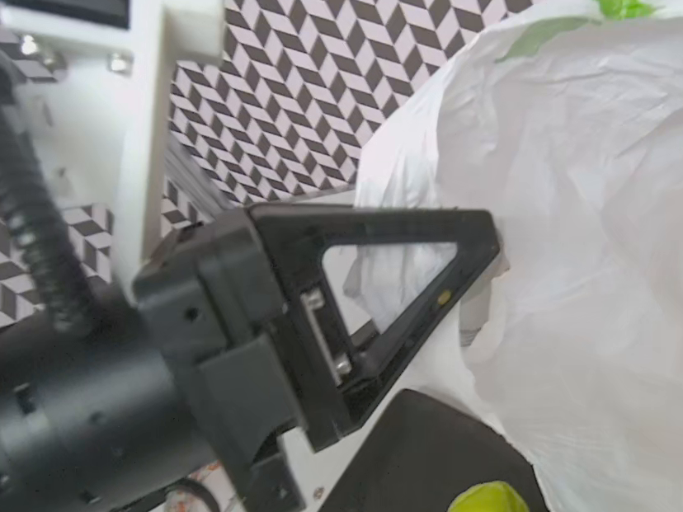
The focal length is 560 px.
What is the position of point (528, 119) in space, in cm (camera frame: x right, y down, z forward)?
(7.0, -4.7, 20.5)

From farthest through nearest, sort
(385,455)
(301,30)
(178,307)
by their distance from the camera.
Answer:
(301,30) → (385,455) → (178,307)

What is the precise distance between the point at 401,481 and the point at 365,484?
31 mm

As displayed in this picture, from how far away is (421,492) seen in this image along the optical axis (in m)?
0.39

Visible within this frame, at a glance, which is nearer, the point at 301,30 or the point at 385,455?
the point at 385,455

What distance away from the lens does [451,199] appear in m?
0.20

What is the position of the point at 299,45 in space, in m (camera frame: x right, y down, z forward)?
(-0.039, -0.204, 0.625)

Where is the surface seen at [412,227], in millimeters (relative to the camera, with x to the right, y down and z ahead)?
(23, -8, 173)

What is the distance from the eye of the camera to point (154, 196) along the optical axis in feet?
0.48

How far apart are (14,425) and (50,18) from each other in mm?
87

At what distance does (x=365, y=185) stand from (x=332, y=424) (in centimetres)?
7.2

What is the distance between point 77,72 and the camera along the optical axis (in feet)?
0.47

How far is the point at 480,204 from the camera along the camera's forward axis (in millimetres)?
207

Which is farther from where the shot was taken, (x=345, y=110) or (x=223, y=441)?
(x=345, y=110)

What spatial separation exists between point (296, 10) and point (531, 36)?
45.7 cm

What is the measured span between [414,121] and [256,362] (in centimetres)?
8.7

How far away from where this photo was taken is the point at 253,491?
0.14 meters

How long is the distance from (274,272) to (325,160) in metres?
0.59

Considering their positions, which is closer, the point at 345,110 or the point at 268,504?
the point at 268,504

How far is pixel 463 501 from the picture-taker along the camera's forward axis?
1.054 ft

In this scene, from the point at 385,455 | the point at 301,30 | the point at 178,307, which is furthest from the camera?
the point at 301,30

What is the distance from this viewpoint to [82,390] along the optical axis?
139 mm

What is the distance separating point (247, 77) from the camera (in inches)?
26.77
